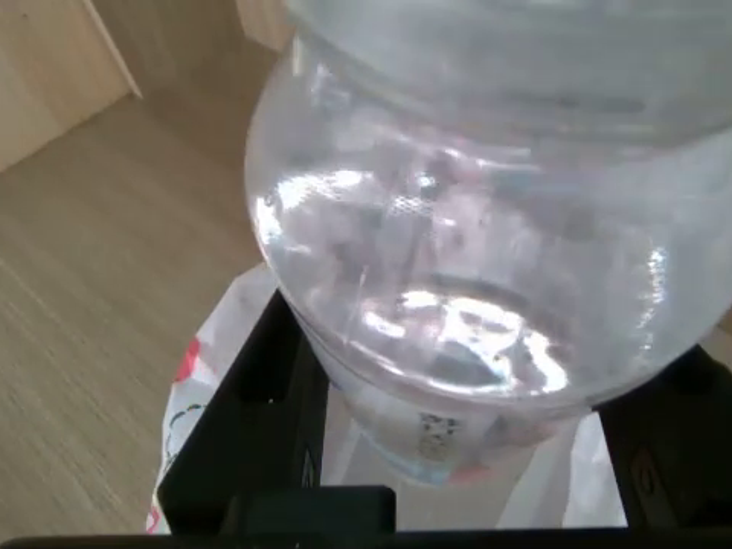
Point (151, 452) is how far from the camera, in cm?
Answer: 34.5 centimetres
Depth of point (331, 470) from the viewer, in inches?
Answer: 13.0 inches
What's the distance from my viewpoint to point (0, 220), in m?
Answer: 0.468 metres
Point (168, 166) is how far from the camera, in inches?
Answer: 19.4 inches
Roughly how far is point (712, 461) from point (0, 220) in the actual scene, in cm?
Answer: 55.2 centimetres
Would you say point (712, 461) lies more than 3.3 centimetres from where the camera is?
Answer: Yes
